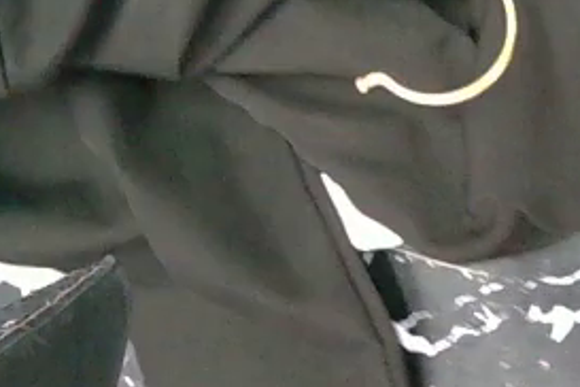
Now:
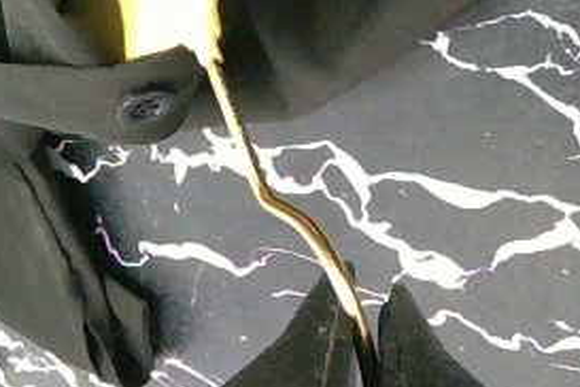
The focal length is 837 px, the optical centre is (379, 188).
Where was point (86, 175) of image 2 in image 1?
[434, 347]
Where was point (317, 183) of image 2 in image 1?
out of view
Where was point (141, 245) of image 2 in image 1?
out of view
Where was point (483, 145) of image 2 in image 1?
out of view
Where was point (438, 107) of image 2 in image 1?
out of view
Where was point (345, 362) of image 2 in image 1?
on the gripper
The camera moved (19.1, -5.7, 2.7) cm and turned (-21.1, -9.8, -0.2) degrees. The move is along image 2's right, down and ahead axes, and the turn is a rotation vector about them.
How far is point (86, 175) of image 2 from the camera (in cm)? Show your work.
Same point in image 1: (434, 347)
Lens distortion: small
Corrected for the turn = (434, 347) rotated by (21.1, 9.8, 0.2) degrees = (582, 35)
Shift in x = 582 - 86 = 496 px
Pixels from centre = 582 - 379 = 203 px
Depth = (focal length * move right - pixels from centre * move ahead) / shift = (837 * 19.1 - 203 * 2.7) / 496 = (15986.7 - 548.1) / 496 = 15438.6 / 496 = 31.1 cm
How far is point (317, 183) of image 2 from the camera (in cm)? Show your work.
Same point in image 1: out of view, so can't triangulate
Depth by eye ~ 24.5 cm
